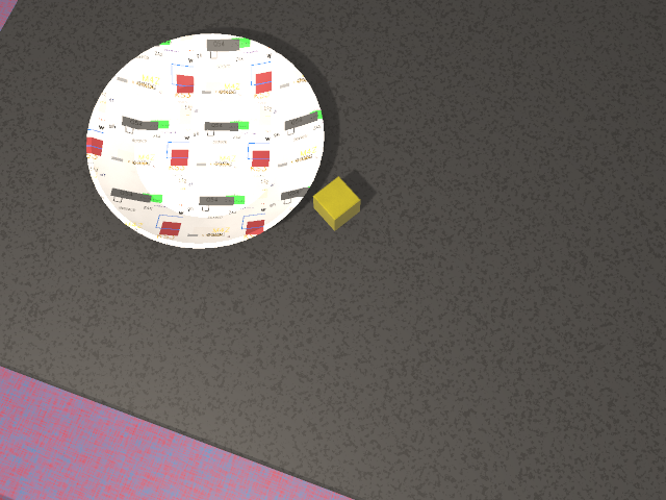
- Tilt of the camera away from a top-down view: 19 degrees
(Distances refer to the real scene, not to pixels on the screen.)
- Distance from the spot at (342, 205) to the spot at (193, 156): 0.154 m
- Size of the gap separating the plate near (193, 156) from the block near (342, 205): 0.007 m
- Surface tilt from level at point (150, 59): 36 degrees
